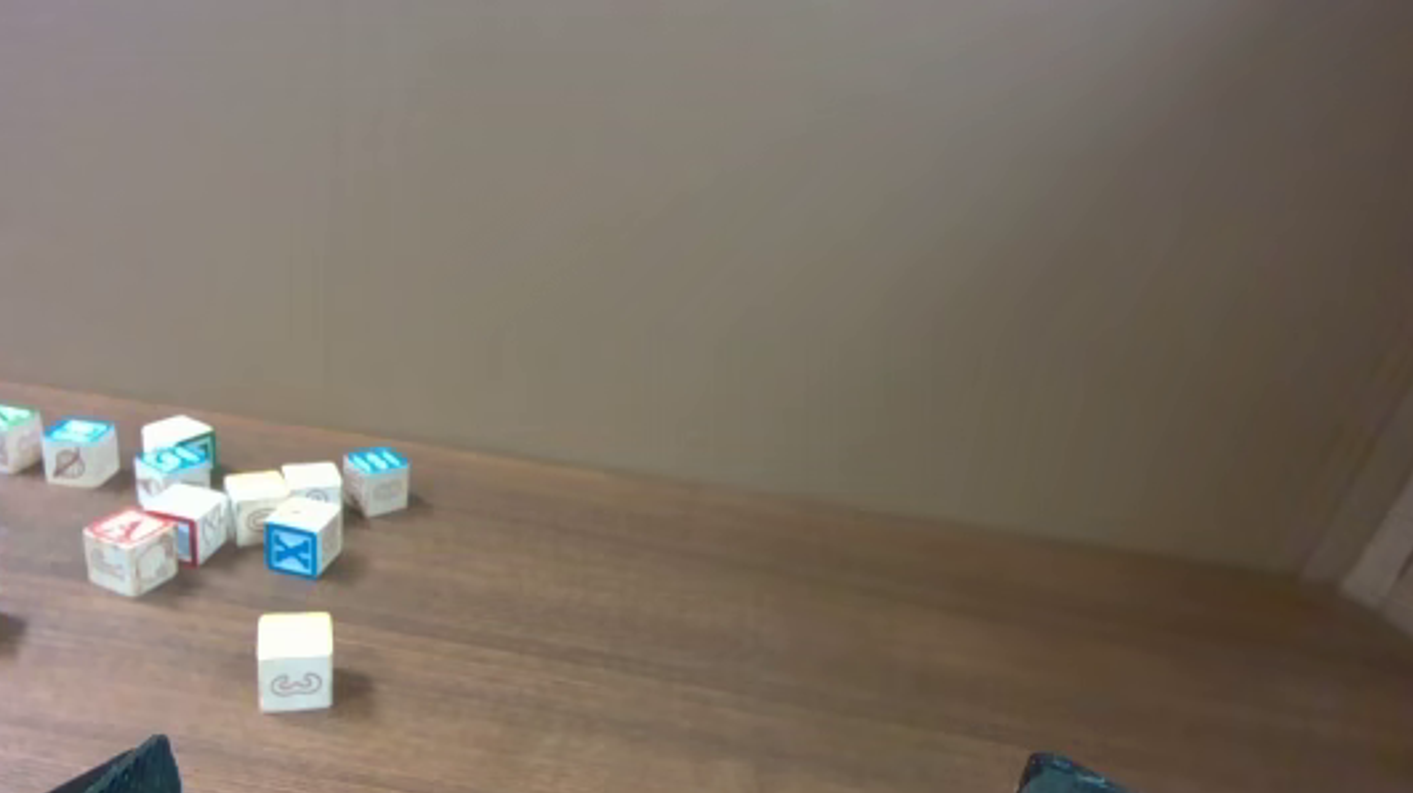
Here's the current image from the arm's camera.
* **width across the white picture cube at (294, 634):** 29 millimeters
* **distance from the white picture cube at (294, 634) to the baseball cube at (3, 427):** 284 millimeters
